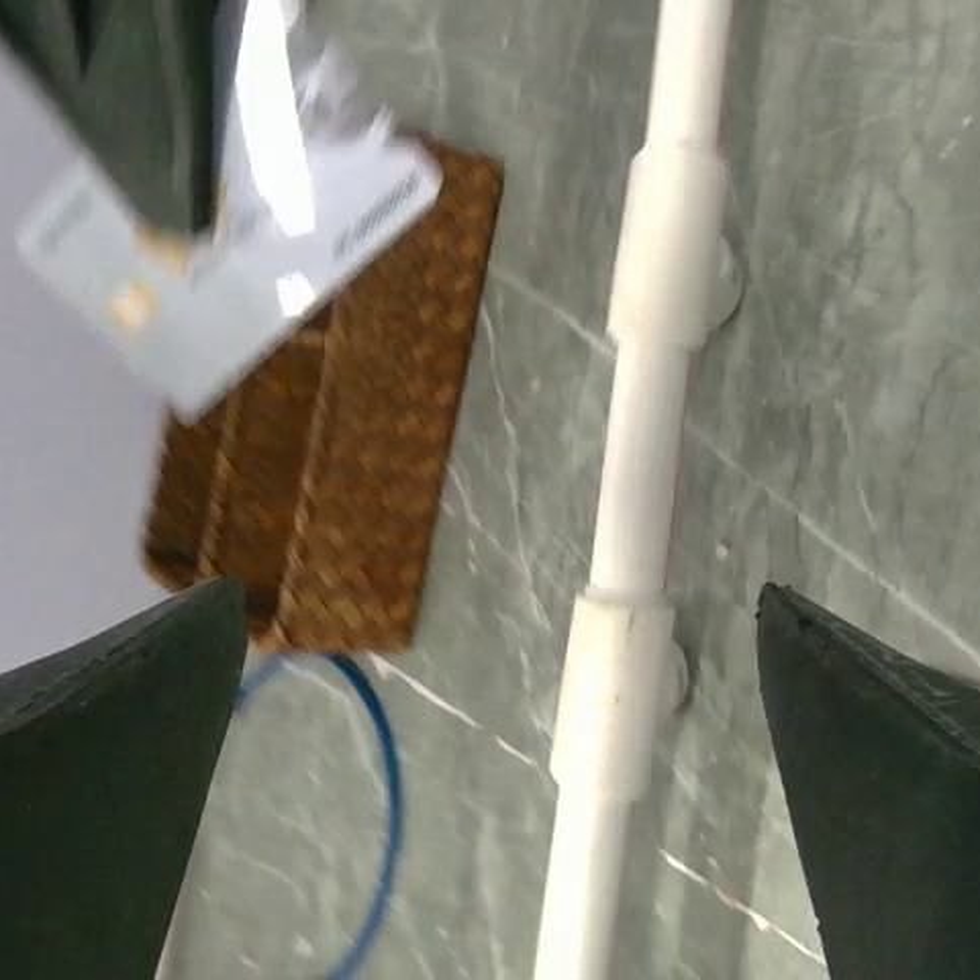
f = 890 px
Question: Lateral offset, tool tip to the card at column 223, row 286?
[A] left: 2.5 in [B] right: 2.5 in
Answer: [A]

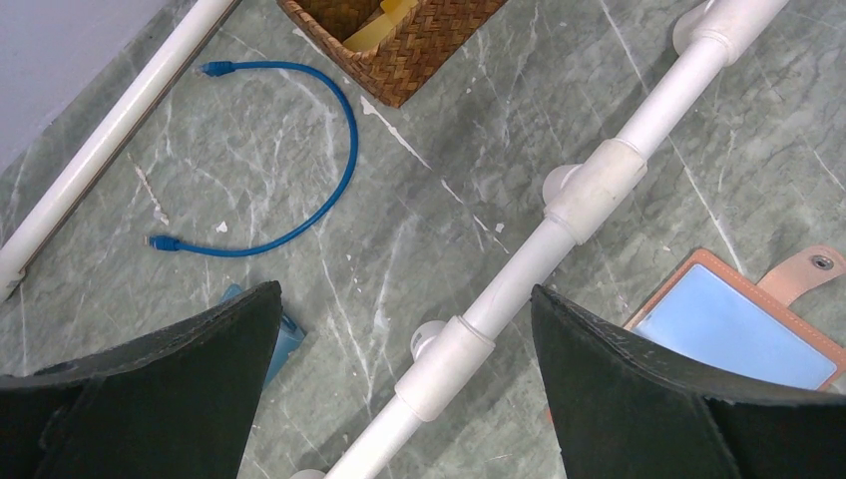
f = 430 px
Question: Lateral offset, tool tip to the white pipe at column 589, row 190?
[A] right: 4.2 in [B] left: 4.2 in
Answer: [A]

